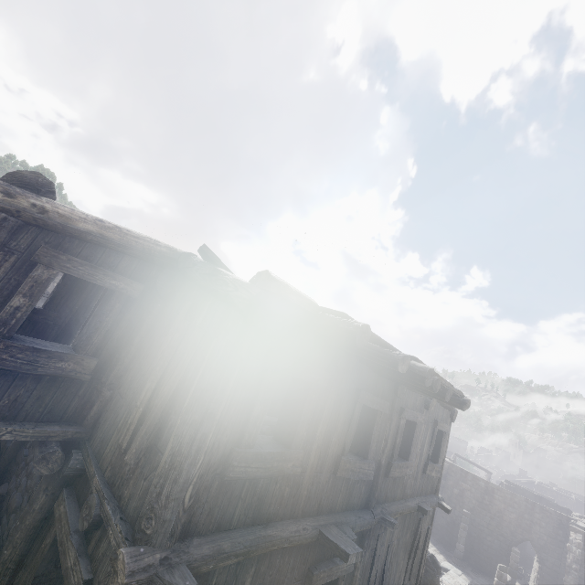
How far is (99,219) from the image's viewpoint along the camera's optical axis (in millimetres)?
4137

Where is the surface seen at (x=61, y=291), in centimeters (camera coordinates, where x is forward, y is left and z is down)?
(738, 582, -3)

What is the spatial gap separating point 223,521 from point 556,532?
33837 mm

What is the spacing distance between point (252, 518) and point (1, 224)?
4.56 metres

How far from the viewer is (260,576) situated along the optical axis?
146 inches

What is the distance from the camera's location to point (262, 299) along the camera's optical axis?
339 cm

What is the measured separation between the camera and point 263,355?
139 inches

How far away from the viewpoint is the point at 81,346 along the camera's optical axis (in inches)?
159

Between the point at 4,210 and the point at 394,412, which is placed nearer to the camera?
the point at 4,210

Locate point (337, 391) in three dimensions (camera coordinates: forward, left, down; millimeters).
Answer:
(4742, -734, 1608)

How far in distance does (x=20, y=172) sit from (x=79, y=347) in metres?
2.33

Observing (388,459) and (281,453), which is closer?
(281,453)

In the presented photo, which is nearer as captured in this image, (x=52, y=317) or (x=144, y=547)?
(x=144, y=547)

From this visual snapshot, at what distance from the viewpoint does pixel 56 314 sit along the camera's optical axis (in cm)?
733

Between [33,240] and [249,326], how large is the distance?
296cm

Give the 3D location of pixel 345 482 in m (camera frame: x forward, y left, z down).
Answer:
(5.07, -0.91, 3.29)

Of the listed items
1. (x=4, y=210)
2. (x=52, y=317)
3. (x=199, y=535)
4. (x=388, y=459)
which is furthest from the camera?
(x=52, y=317)

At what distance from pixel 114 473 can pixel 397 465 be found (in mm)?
5543

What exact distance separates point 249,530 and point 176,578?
1.07 m

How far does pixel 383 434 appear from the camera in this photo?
6.01 m

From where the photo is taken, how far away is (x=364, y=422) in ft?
19.1

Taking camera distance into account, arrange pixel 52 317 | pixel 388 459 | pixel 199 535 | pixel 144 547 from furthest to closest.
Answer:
pixel 52 317 → pixel 388 459 → pixel 199 535 → pixel 144 547

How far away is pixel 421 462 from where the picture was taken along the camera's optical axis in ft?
25.1
